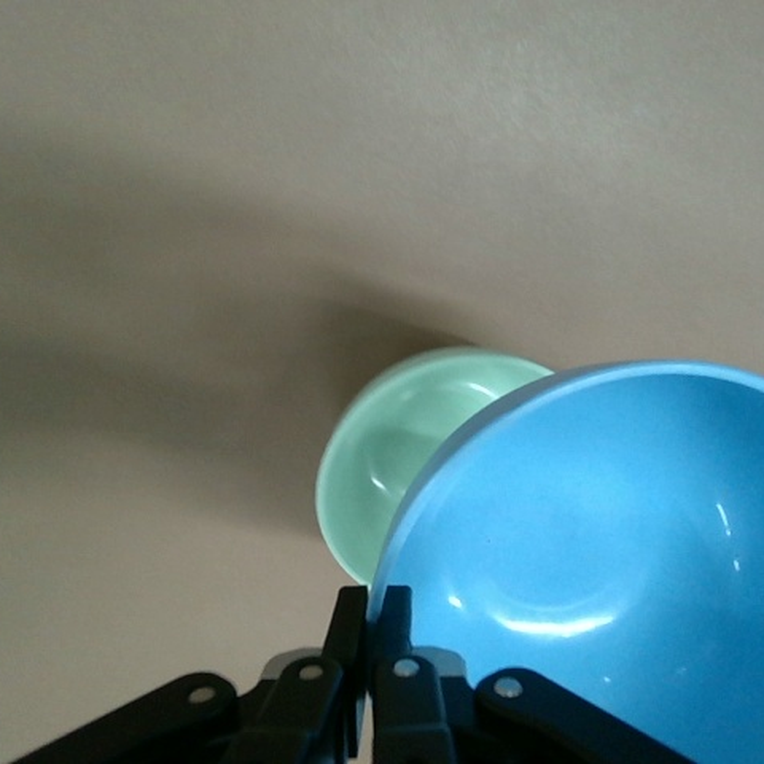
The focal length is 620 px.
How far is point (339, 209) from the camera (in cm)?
27.4
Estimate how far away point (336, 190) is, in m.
0.271
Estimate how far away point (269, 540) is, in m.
0.335
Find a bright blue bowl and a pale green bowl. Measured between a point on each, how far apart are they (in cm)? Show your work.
Bright blue bowl: pixel (651, 534), depth: about 18.2 cm
Pale green bowl: pixel (406, 413), depth: about 28.4 cm
Offset across the image: about 8.0 cm
Depth offset = 28.4 - 18.2 = 10.2 cm
Straight-line distance = sqrt(offset across the image^2 + depth offset^2) = sqrt(8.0^2 + 10.2^2) = 13.0 cm
